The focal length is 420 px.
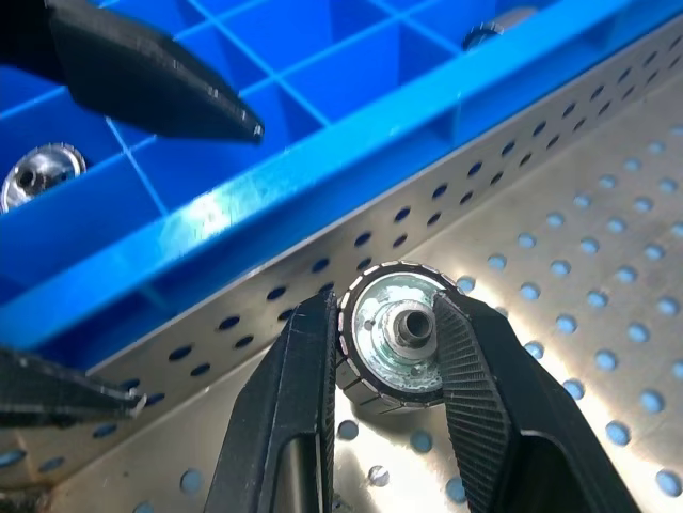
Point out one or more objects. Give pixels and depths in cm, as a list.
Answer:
- metal roller [394,339]: 11.0 cm

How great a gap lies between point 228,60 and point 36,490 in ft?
0.572

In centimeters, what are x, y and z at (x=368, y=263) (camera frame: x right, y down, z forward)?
(1.2, 0.2, 15.8)

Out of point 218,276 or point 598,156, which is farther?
point 598,156

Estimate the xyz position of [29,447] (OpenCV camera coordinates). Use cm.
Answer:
(-8.5, 5.3, 11.5)

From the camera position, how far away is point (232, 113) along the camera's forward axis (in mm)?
113

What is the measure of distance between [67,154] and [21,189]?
0.021 m

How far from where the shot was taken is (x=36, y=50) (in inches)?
4.06

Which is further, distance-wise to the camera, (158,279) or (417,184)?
(417,184)

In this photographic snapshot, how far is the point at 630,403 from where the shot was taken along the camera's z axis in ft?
0.464

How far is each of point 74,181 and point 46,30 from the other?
5.3 cm

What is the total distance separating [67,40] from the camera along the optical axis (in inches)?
3.95

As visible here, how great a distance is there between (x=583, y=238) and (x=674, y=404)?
0.070 meters

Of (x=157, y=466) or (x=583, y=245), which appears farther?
(x=583, y=245)

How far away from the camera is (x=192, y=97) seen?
110mm

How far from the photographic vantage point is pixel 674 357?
14.8 centimetres

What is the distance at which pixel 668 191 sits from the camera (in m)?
0.187

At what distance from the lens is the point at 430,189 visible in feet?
0.478
